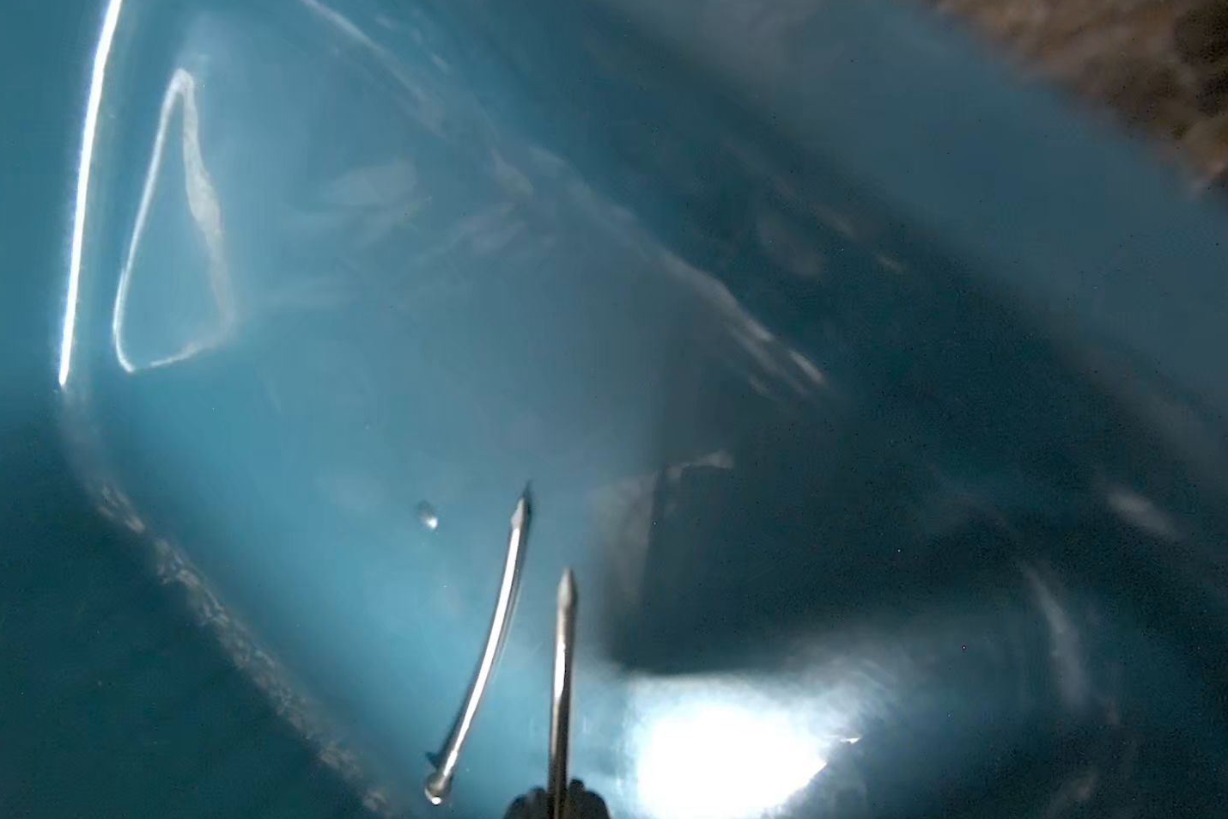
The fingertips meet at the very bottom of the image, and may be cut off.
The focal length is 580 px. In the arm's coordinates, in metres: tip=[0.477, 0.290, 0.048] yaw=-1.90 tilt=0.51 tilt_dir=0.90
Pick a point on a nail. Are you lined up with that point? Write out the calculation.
Nail: at (562, 669)
Spot straight below the gripper: (605, 726)
Offset right in the image ≈ -0.009 m
Offset up in the image ≈ 0.010 m
Image right, in the arm's axes = (cos(yaw), sin(yaw)) = (cos(-1.90), sin(-1.90)) = (-0.323, -0.946)
Image up, in the arm's axes = (-sin(yaw), cos(yaw)) = (0.946, -0.323)
Move = offset right × image right + offset up × image up = -0.009 × (-0.323, -0.946) + 0.010 × (0.946, -0.323) = (0.012, 0.005) m
Target = tip + move = (0.477, 0.290) + (0.012, 0.005) = (0.489, 0.295) m
Length of the move = √(0.012² + 0.005²) = 0.013 m
Lined up (within 0.02 m)? 0.013 < 0.02, so yes
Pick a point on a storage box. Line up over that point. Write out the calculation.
Storage box: at (265, 401)
Spot straight below the gripper: (605, 726)
Offset right in the image ≈ -0.082 m
Offset up in the image ≈ 0.054 m
Image right, in the arm's axes = (cos(yaw), sin(yaw)) = (cos(-1.90), sin(-1.90)) = (-0.323, -0.946)
Image up, in the arm's axes = (-sin(yaw), cos(yaw)) = (0.946, -0.323)
Move = offset right × image right + offset up × image up = -0.082 × (-0.323, -0.946) + 0.054 × (0.946, -0.323) = (0.078, 0.060) m
Target = tip + move = (0.477, 0.290) + (0.078, 0.060) = (0.555, 0.350) m
Length of the move = √(0.078² + 0.060²) = 0.098 m
Lined up before the move (within 0.02 m)? 0.098 ≥ 0.02, so no
